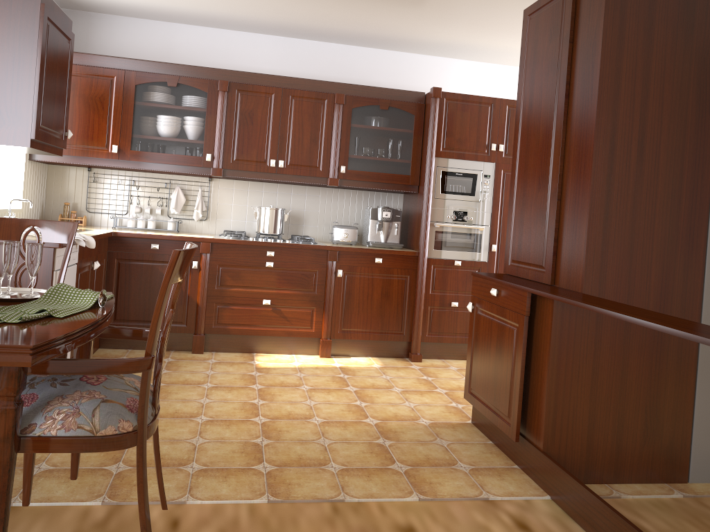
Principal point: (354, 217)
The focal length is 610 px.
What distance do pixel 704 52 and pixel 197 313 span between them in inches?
133

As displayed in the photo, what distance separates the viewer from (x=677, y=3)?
260 cm

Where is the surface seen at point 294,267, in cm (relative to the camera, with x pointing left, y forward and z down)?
(44, 442, 36)

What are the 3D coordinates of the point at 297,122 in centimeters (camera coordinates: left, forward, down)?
(43, 453, -70)

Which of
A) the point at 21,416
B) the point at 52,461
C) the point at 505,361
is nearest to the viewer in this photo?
the point at 21,416

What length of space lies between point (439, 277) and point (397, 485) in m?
2.35

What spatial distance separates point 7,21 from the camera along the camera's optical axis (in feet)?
9.58

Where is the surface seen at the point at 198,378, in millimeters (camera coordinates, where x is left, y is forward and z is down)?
(936, 3671, 968)

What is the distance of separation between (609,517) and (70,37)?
343 cm

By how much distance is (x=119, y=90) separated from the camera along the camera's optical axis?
14.1ft

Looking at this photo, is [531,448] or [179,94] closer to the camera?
[531,448]

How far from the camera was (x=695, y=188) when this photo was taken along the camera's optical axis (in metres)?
2.63

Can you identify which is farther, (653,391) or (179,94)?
(179,94)

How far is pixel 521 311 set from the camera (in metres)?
2.66

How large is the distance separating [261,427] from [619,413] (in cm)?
161

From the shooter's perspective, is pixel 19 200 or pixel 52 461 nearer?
pixel 52 461

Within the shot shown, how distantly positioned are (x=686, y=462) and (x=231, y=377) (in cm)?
245

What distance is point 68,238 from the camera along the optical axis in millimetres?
2391

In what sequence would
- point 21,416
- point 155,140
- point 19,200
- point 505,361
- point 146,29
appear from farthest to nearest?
1. point 146,29
2. point 155,140
3. point 19,200
4. point 505,361
5. point 21,416

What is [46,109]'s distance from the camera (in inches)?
121

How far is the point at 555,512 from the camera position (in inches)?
90.5

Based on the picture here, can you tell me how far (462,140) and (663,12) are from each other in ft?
6.99

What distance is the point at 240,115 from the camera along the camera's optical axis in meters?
4.45
